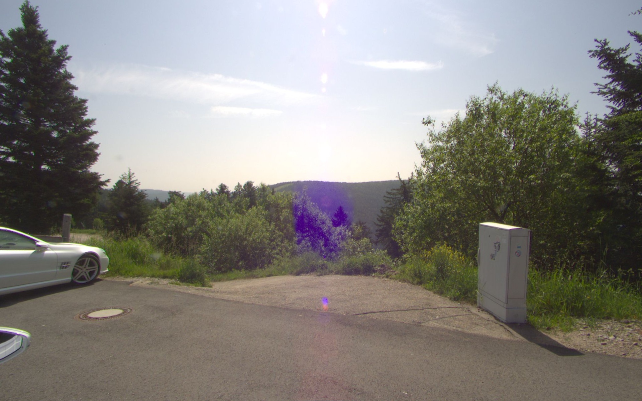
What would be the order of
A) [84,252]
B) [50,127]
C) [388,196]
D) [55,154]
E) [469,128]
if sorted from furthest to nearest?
[388,196]
[55,154]
[50,127]
[469,128]
[84,252]

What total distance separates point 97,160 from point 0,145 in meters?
4.03

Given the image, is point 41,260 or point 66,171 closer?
point 41,260

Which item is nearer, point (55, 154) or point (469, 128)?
point (469, 128)

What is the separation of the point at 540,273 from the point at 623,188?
5.88m

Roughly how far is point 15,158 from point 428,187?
791 inches

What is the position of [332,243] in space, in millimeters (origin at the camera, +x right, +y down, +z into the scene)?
(658, 2027, 19032)

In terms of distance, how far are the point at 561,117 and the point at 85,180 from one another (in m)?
21.8

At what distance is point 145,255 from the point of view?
30.8ft

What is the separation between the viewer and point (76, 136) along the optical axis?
54.6 ft

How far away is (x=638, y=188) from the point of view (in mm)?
8778

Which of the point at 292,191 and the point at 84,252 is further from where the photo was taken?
the point at 292,191

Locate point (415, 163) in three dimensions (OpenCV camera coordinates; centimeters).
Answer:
(360, -157, 1259)

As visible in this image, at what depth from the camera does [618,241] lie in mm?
11611

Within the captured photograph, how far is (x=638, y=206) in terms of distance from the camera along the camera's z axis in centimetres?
852

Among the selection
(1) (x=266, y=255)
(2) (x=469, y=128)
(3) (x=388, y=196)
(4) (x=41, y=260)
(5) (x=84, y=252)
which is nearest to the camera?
(4) (x=41, y=260)

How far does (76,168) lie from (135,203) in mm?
12125

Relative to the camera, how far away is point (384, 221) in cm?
5689

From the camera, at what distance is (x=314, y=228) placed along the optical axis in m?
19.2

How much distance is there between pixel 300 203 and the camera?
1877 centimetres

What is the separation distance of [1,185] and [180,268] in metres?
14.3

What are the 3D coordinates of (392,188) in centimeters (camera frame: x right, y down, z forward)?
(1323, -329, 6119)

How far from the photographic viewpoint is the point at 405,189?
6009cm
